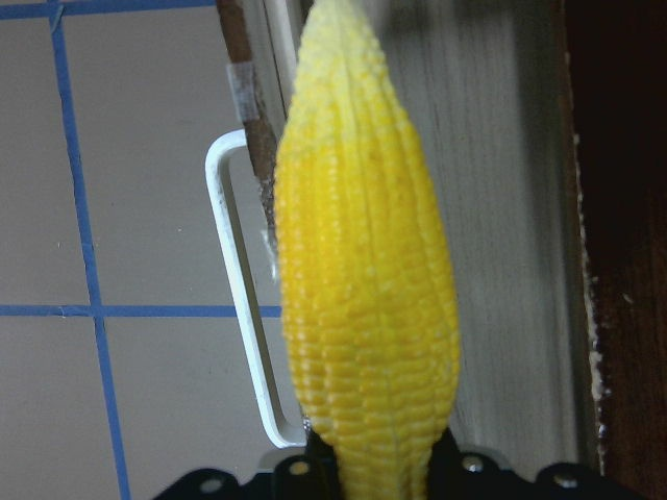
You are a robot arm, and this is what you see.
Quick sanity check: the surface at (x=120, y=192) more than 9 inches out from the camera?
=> Yes.
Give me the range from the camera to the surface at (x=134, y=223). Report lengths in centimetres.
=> Approximately 39.5 centimetres.
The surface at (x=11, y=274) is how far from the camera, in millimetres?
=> Approximately 417 millimetres.
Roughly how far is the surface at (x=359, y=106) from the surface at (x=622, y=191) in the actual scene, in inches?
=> Approximately 3.6 inches.
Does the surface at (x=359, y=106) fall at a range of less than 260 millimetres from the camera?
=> Yes.
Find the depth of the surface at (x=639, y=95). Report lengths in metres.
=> Approximately 0.145 metres.
